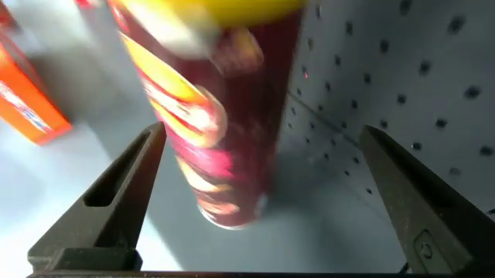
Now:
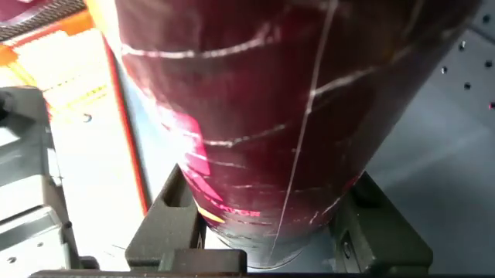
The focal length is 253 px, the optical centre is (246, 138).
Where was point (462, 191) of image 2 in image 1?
[300, 219]
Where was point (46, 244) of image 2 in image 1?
out of view
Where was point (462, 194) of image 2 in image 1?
[301, 221]
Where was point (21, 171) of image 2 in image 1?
out of view
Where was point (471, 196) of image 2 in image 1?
[307, 221]
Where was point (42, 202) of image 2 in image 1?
out of view
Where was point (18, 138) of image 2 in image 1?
out of view
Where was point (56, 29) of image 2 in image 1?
out of view
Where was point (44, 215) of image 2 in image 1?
out of view
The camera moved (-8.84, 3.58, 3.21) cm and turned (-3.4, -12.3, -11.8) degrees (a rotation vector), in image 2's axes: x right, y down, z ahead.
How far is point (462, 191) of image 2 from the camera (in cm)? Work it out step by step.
Same point in image 1: (300, 219)
Lens distortion: small
With the camera's turn undone = (300, 219) rotated by (3.4, 12.3, 11.8) degrees = (341, 223)
Disparity in x = 341 − 462 = -121 px
Pixels from centre = 341 − 246 = 95 px
Depth = (focal length × move right − pixels from centre × move ahead) / disparity = (253 × (-8.84) − 95 × 3.21) / (-121) = (-2236.52 − 304.95) / (-121) = -2541.47 / (-121) = 21.0 cm
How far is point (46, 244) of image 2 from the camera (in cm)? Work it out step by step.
Same point in image 1: out of view, so can't triangulate
Depth ≈ 33.3 cm
